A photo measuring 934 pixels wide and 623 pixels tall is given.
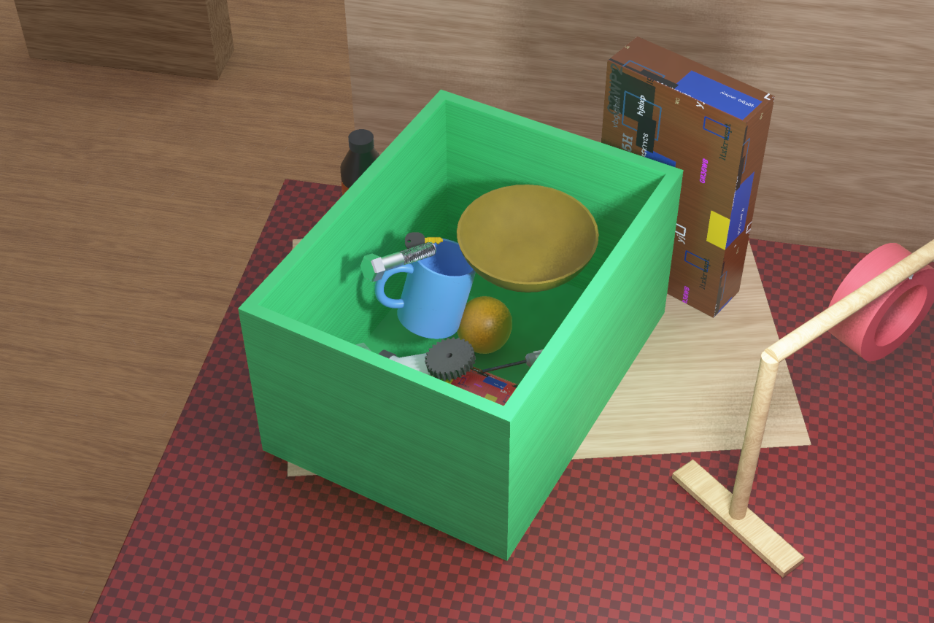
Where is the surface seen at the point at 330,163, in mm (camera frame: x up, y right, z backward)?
(315, -288, -3025)

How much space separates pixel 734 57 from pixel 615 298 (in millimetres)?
688

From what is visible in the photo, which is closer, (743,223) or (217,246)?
(743,223)

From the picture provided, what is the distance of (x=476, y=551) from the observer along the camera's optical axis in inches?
57.43

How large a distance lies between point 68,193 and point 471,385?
5.561ft

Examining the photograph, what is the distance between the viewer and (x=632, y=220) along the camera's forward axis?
1.602 m

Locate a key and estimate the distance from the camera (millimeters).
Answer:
(419, 240), 1561 millimeters

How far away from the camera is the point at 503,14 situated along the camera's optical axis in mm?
2045

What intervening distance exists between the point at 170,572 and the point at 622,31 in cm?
102.3

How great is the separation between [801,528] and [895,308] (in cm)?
24.9

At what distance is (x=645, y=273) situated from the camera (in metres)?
1.545

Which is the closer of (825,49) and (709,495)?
(709,495)

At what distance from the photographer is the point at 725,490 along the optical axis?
1.495 metres

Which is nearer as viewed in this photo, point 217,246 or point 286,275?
point 286,275

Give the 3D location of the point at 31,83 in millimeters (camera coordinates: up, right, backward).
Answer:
(515, -985, -3227)

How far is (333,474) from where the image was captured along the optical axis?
4.954ft

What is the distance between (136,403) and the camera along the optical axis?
256.2 cm

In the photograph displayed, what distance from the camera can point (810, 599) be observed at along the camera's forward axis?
141.6cm
